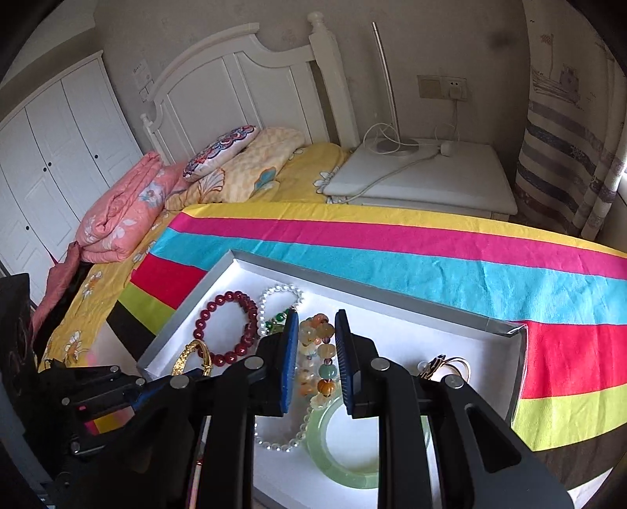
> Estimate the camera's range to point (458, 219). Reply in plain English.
From the viewpoint of this photo, point (458, 219) is 24.1 centimetres away.
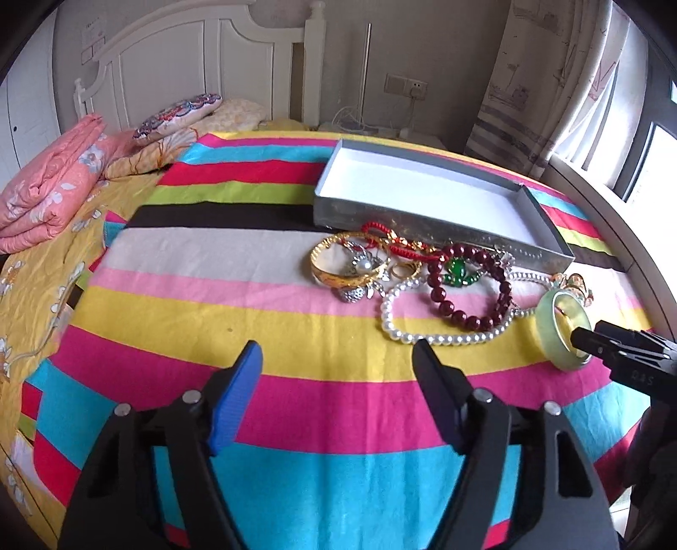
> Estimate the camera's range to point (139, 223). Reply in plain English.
From the viewpoint of this photo, point (139, 223) is 22.6 centimetres away.
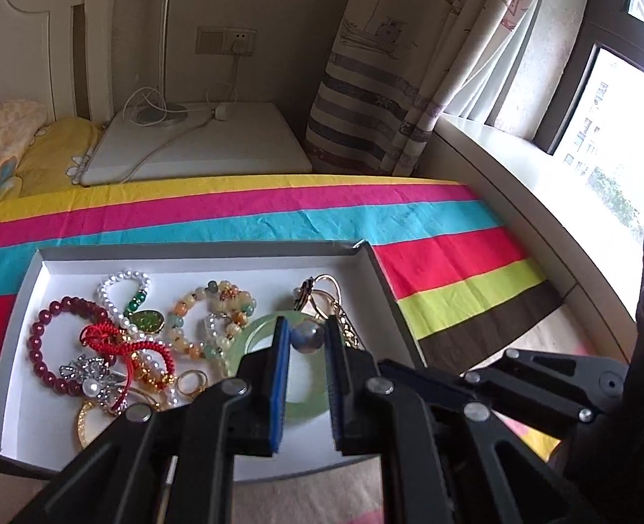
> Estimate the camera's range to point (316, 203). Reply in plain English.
From the viewpoint of this photo, point (316, 203) is 34.8 centimetres away.
